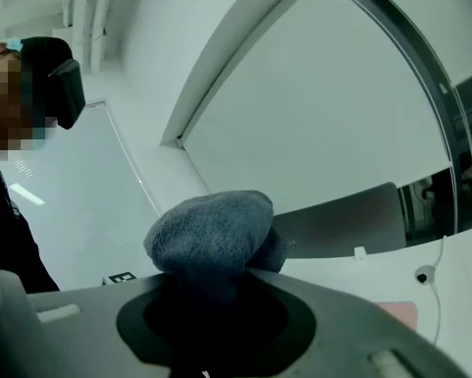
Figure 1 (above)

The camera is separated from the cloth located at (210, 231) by 0.09 metres.
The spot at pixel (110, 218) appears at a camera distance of 0.58 metres.
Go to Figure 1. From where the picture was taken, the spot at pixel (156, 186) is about 0.74 metres away.
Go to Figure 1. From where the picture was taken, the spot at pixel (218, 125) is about 0.68 metres away.
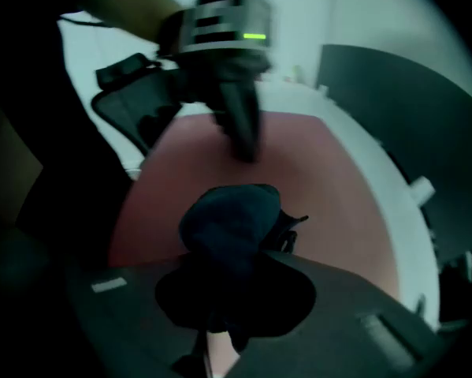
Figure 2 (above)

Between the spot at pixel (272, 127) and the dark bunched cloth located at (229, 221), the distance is 0.22 metres.
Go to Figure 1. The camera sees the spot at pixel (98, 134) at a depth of 0.64 metres.
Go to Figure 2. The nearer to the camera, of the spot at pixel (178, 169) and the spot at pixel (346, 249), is the spot at pixel (346, 249).
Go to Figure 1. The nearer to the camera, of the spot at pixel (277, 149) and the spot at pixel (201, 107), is the spot at pixel (277, 149).
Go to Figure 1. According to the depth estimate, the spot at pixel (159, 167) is 0.77 metres from the camera.
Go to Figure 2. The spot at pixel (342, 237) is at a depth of 0.11 metres.
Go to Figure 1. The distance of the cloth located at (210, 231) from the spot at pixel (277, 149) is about 0.53 metres.
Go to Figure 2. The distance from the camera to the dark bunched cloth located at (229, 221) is 0.10 metres.
